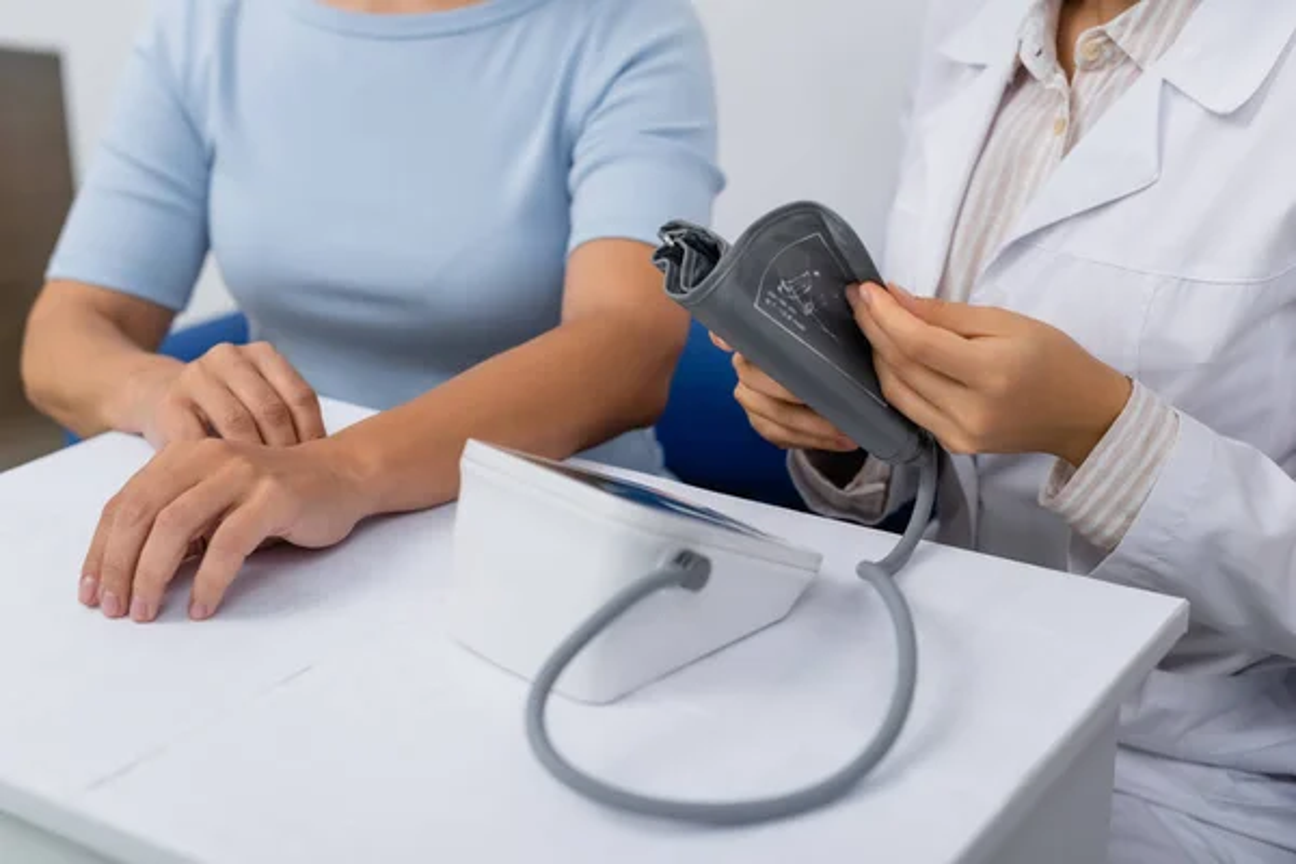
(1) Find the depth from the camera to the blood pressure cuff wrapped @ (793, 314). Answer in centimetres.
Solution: 112.9 cm or so.
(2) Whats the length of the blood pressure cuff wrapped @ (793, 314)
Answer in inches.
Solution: It's 6.7 in long.
